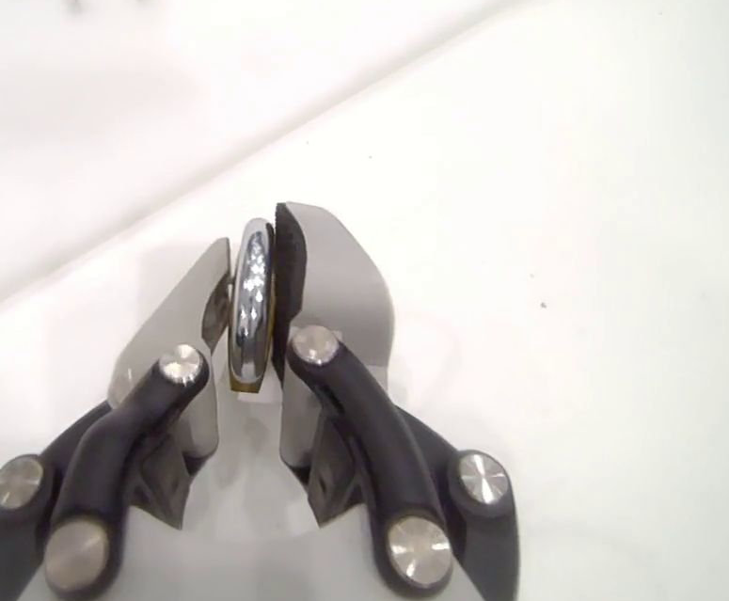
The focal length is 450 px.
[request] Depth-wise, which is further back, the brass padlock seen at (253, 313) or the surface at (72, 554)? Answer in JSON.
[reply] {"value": "brass padlock seen at (253, 313)"}
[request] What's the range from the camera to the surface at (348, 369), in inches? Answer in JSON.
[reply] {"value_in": 3.0}
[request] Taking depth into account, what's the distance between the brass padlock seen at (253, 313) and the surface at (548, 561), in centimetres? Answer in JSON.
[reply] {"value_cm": 13.8}
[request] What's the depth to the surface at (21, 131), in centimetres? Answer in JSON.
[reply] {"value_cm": 13.4}
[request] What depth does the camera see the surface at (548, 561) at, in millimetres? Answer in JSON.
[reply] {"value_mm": 165}
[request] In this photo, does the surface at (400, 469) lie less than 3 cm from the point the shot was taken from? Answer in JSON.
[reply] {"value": false}
